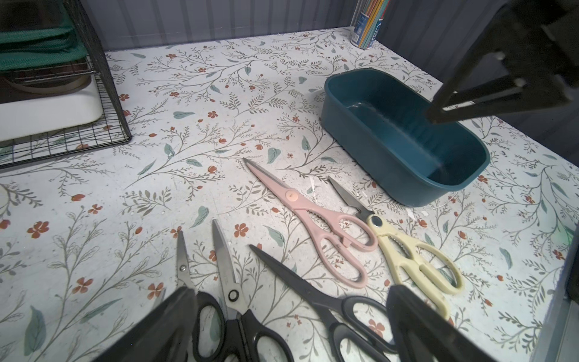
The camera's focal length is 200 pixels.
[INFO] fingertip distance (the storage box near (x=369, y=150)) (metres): 0.234
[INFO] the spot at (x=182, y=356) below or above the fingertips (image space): below
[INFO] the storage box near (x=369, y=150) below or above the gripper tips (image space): above
